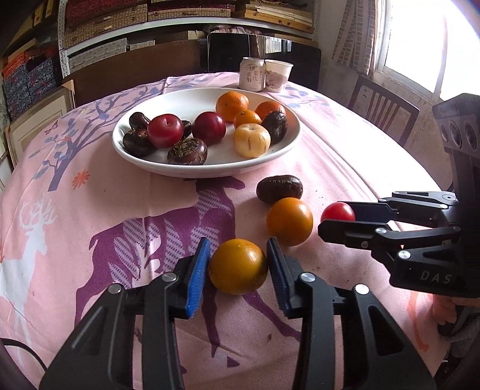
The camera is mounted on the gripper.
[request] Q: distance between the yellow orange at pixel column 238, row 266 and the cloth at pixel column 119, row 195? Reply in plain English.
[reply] The actual distance between the yellow orange at pixel column 238, row 266 and the cloth at pixel column 119, row 195 is close to 148 millimeters.
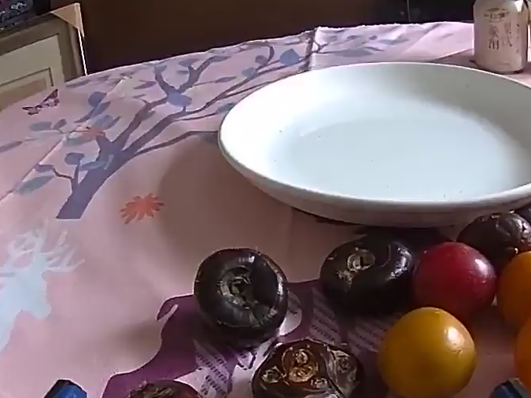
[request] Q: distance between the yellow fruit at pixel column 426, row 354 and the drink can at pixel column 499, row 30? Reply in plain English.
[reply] The actual distance between the yellow fruit at pixel column 426, row 354 and the drink can at pixel column 499, row 30 is close to 443 millimeters.
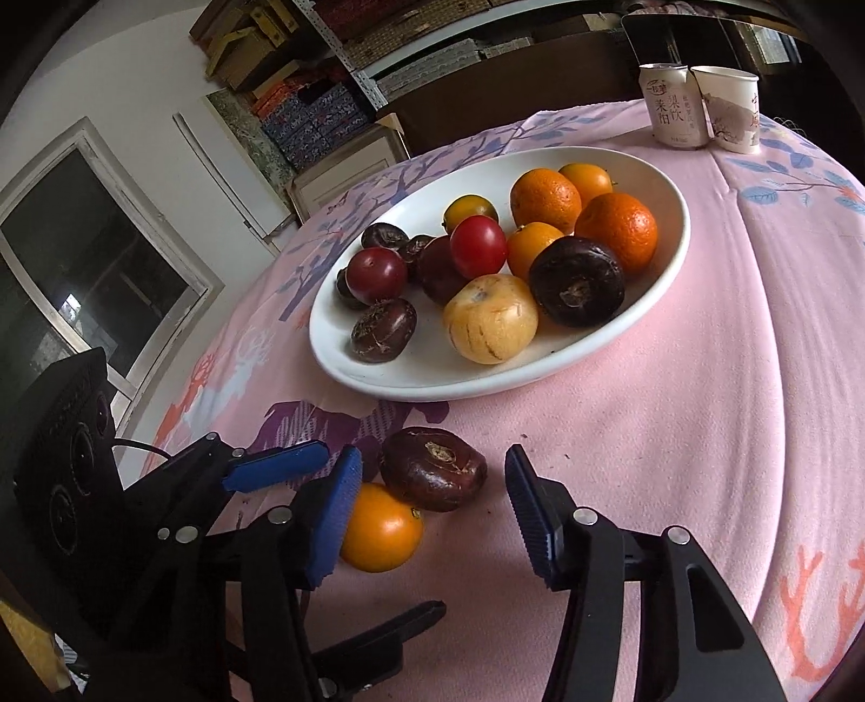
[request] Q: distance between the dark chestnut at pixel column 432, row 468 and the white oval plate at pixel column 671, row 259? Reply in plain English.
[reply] The actual distance between the dark chestnut at pixel column 432, row 468 and the white oval plate at pixel column 671, row 259 is close to 126 millimeters.
